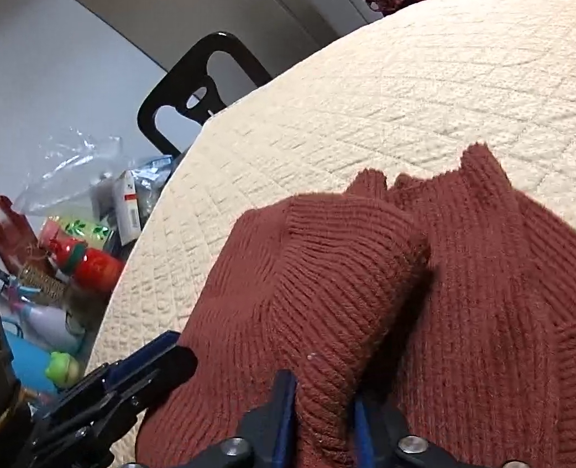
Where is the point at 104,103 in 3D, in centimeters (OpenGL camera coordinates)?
(-63.4, 47.9, -99.9)

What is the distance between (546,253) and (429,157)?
9.5 centimetres

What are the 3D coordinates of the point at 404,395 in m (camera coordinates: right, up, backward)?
(0.038, -0.052, -0.097)

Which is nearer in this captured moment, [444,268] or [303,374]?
[303,374]

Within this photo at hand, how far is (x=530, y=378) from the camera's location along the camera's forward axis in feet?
0.244

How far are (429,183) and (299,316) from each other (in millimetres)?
94

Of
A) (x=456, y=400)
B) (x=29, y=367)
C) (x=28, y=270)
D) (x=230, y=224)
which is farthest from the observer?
(x=28, y=270)

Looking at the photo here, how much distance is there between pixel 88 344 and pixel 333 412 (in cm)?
56.2

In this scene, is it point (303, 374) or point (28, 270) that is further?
point (28, 270)

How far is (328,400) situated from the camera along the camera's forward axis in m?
0.087

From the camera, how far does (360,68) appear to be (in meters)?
0.333

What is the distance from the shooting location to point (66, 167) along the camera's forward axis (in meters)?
0.490

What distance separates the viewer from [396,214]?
0.111 meters

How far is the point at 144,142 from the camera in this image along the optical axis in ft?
3.397

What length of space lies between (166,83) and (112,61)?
0.469 meters

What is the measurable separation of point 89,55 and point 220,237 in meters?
1.154

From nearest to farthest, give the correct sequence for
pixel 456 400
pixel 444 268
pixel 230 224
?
pixel 456 400 → pixel 444 268 → pixel 230 224

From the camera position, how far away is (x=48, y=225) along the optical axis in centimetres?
66.2

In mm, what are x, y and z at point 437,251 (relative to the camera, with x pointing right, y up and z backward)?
(58, -5, -123)

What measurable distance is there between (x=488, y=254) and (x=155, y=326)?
27.5 centimetres

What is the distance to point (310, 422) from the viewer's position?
0.085 m

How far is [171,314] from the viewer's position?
27.6cm

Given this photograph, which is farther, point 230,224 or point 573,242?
point 230,224
